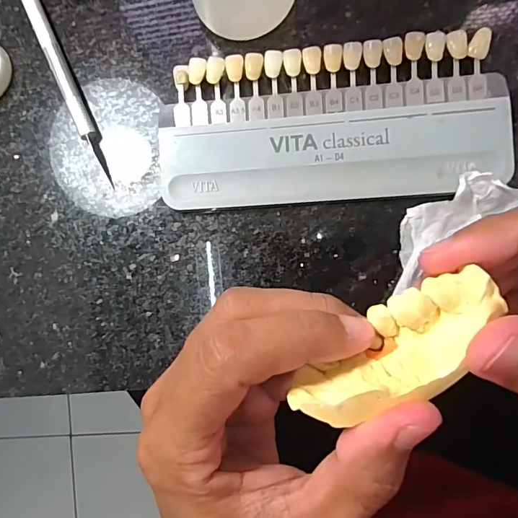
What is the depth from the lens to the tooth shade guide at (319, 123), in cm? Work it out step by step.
Opposite edges: (158, 130), (511, 107)
Actual size parallel to the image plane ~ 15.6 cm
Size in the image = sqrt((511 - 158)**2 + (130 - 107)**2) = 354 px
Focal length ~ 430 px
Distance from the camera = focal length * actual size / size in the image = 430 * 15.6 / 354 = 18.9 cm
